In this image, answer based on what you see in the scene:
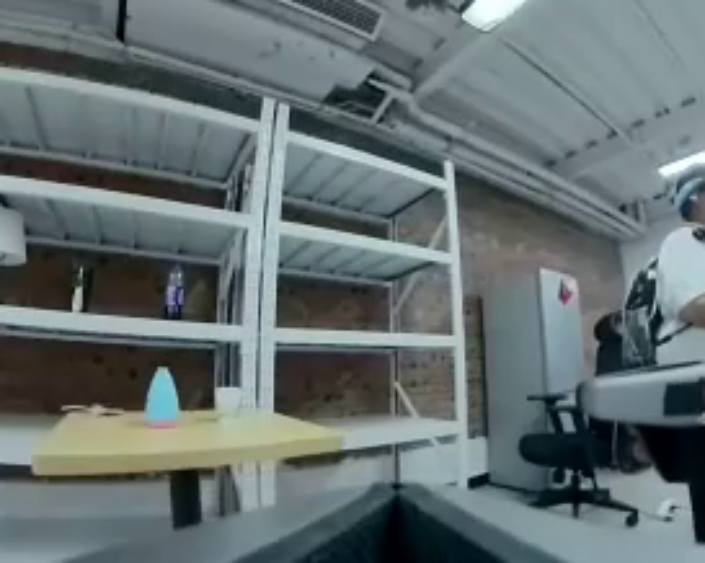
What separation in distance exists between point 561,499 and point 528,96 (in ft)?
9.062

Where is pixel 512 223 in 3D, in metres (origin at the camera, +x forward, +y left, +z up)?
(3.240, -1.403, 0.524)

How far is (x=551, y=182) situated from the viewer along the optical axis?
3.120m

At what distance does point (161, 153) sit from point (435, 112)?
2047 mm

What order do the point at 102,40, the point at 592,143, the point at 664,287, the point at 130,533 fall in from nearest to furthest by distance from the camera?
the point at 664,287 → the point at 130,533 → the point at 102,40 → the point at 592,143

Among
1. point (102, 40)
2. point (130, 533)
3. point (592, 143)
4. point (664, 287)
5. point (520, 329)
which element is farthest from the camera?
point (592, 143)

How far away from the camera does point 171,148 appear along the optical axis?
5.523 feet

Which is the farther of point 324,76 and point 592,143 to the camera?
point 592,143

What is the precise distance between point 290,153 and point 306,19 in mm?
791

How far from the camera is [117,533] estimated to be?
1422 mm

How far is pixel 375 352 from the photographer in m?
2.313

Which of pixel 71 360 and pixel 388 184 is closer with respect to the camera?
pixel 71 360

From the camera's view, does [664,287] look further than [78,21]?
No

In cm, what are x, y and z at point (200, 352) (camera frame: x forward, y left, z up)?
(186.7, 75.3, -34.4)

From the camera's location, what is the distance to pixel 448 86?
258.3 cm

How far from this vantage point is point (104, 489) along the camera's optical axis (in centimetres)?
152.8

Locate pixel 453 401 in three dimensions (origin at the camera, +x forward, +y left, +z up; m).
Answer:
(2.529, -0.679, -0.826)

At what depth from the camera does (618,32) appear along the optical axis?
6.078 ft

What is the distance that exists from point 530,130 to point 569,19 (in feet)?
3.904

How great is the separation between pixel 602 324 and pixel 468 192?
5.127 feet

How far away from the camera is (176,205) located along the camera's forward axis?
1327 mm

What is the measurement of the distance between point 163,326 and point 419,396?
5.534 ft

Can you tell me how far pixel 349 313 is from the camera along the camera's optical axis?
2.291 meters
